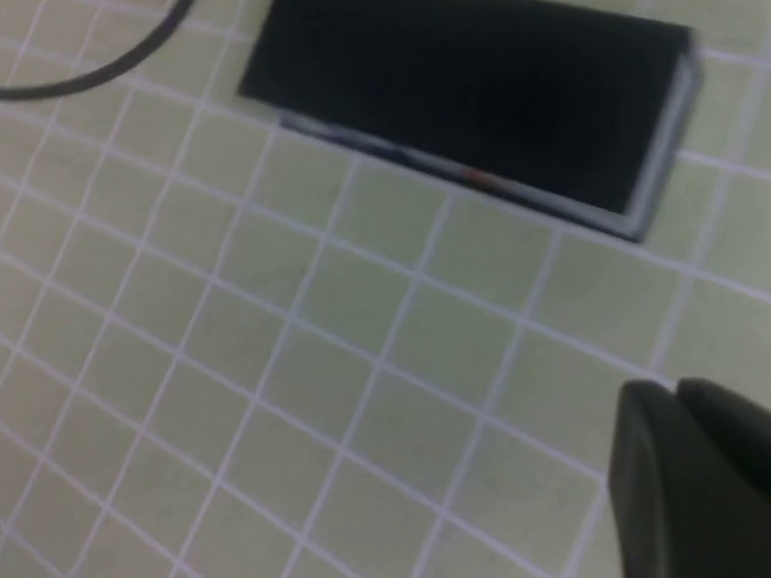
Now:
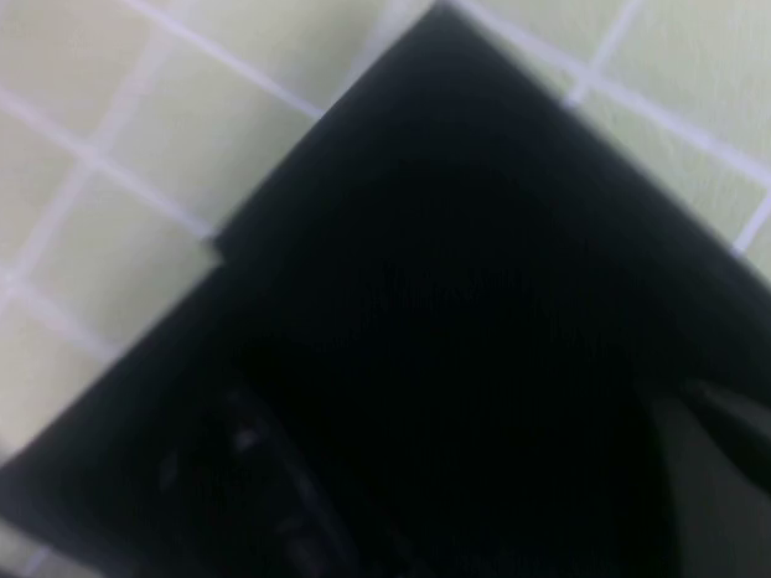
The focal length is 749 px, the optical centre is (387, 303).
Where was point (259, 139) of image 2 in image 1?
out of view
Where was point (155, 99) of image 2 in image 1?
out of view
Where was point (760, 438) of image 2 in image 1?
on the gripper
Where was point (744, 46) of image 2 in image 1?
out of view
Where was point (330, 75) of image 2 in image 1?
out of view
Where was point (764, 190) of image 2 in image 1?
out of view
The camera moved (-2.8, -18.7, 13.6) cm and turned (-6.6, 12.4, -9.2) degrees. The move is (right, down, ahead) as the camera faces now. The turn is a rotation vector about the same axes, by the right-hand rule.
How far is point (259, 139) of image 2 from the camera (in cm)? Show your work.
Same point in image 1: out of view, so can't triangulate
Depth by eye ≈ 19.2 cm
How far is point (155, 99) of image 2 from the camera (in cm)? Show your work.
Same point in image 1: out of view, so can't triangulate
Depth by eye ≈ 20.0 cm
